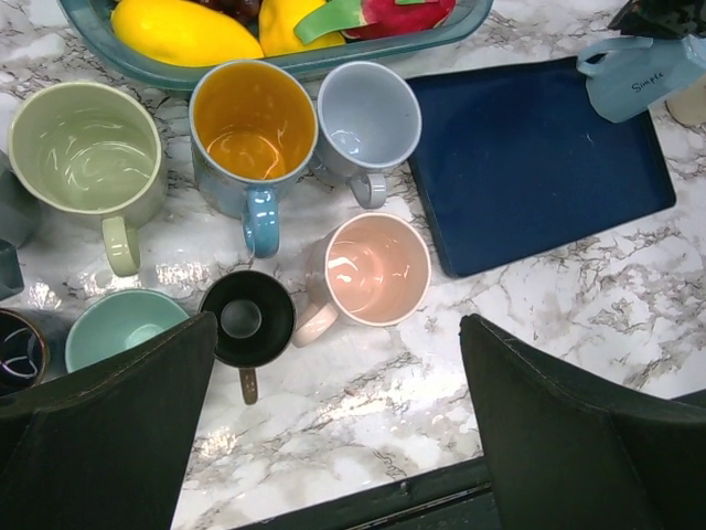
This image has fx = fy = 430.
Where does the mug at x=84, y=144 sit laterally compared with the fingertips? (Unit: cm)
I'd say 20.8 cm to the left.

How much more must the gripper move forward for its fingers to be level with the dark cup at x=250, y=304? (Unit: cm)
About 13.6 cm, forward only.

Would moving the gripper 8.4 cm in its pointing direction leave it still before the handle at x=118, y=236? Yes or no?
yes

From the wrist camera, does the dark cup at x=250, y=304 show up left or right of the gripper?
Going by the photo, left.

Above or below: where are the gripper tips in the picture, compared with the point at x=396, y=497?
In the picture, the gripper tips are above the point at x=396, y=497.

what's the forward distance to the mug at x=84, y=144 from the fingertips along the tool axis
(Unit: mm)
Estimated 212 mm.

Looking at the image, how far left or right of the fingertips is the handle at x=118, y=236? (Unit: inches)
Close to 5.9 in to the left.

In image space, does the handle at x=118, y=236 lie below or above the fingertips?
In the picture, the handle at x=118, y=236 is above the fingertips.

